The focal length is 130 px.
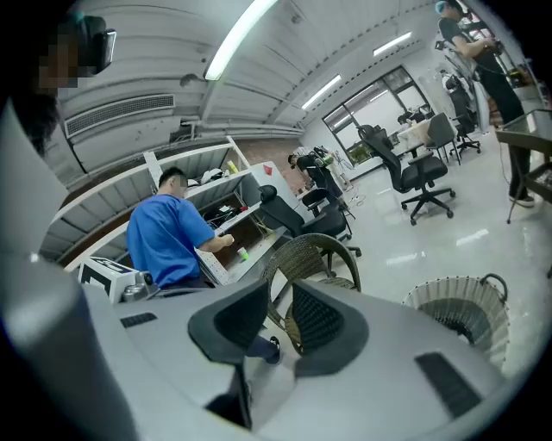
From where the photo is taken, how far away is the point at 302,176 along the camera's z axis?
11.919ft

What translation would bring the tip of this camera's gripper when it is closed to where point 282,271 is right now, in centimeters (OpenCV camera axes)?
(2.3, 29.9, 68.7)

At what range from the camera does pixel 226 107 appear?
1813 mm

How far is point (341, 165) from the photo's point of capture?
3418 mm

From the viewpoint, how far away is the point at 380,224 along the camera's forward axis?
1.366 metres

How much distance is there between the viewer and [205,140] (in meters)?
1.835

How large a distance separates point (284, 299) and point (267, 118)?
3.833 metres

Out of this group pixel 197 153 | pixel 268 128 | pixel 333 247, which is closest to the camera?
pixel 333 247

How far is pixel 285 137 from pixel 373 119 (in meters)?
2.911

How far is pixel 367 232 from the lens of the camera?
1.424m

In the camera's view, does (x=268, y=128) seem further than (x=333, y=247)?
Yes

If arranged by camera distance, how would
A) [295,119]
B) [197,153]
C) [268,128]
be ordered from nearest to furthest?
[197,153] < [268,128] < [295,119]

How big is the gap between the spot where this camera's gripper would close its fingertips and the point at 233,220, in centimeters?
117.1

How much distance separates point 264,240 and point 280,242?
442mm

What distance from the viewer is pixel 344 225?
3.712ft

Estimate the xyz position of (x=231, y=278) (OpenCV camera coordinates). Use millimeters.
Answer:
(-410, 524, 1001)

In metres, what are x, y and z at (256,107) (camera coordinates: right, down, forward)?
(-0.502, -2.364, 2.269)

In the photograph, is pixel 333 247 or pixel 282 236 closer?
pixel 333 247

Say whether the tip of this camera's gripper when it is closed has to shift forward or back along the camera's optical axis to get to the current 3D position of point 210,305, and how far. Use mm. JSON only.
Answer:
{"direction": "back", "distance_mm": 48}

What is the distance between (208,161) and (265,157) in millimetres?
1649

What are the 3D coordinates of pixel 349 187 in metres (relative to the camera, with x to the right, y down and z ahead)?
(2.063, -0.880, 3.515)

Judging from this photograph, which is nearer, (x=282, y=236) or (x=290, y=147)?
(x=282, y=236)

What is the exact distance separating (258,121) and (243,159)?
2139 millimetres

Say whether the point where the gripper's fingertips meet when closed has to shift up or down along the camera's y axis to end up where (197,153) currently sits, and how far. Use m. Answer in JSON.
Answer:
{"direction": "up", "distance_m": 0.720}

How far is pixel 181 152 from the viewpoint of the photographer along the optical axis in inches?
63.32

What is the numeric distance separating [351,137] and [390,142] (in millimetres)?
1356

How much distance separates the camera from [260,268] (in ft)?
6.024
